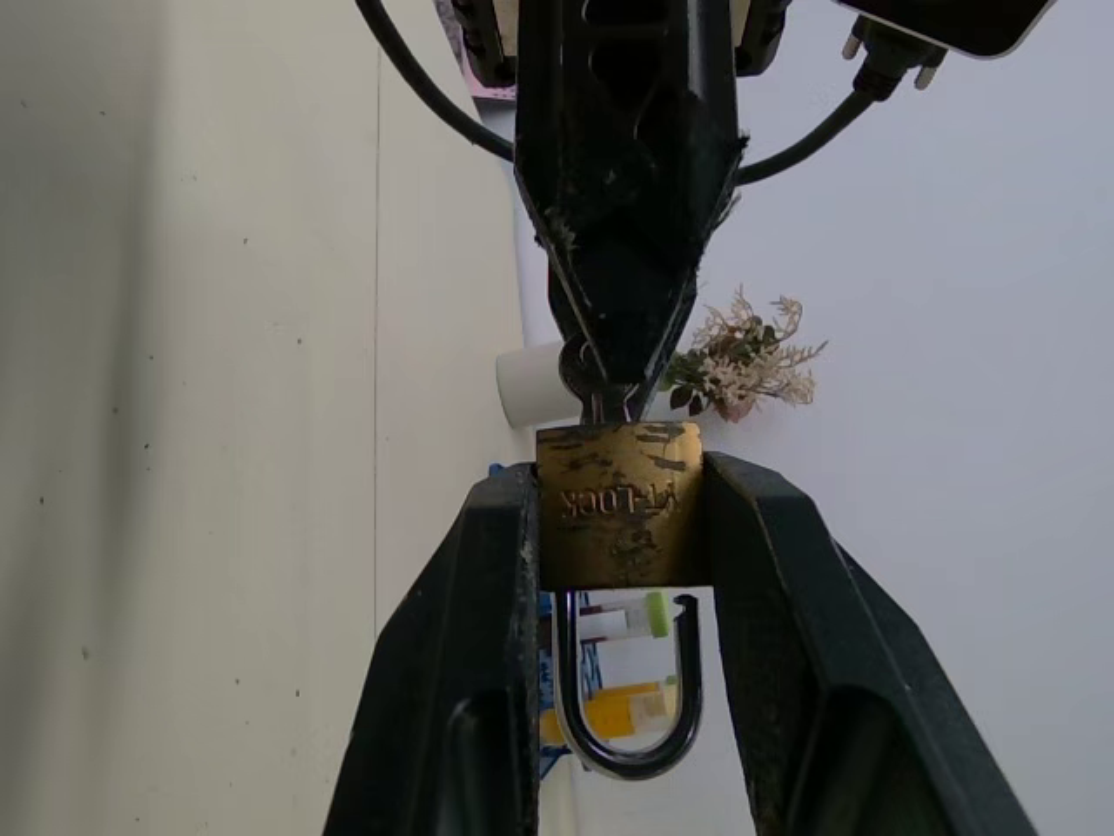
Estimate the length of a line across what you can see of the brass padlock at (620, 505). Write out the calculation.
True span ~ 2.3 cm
Edge pixels: (618, 423), (624, 588)
Span in the image = sqrt((624 - 618)**2 + (588 - 423)**2) = 165 px
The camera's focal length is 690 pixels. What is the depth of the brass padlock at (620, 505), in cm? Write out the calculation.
Distance = focal length * true span / span in the image = 690 * 2.3 / 165 = 9.6 cm
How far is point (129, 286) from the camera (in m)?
0.213
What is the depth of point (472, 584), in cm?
6.9
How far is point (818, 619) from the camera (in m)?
0.064
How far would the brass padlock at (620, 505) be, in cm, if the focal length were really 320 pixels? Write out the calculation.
Distance = focal length * true span / span in the image = 320 * 2.3 / 165 = 4.5 cm
